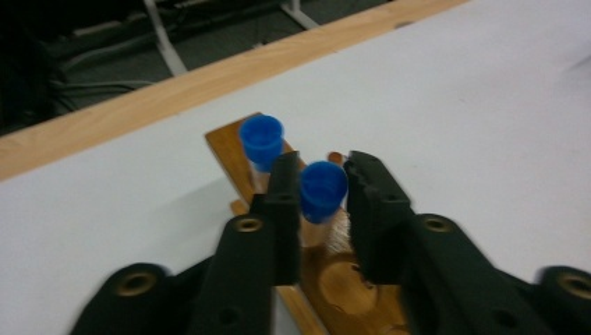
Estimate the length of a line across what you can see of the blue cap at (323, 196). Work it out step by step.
Actual size ≈ 1.7 cm
Edges: (323, 162), (323, 221)
Size in the image = 221 − 162 = 59 px
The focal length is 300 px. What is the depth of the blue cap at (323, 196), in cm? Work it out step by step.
Distance from the camera = focal length × actual size ÷ size in the image = 300 × 1.7 ÷ 59 = 8.6 cm
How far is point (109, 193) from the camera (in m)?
0.248
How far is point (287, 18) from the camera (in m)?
1.736
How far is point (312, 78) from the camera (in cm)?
33.9
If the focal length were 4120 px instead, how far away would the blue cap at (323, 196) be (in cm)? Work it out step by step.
Distance from the camera = focal length × actual size ÷ size in the image = 4120 × 1.7 ÷ 59 = 118.7 cm
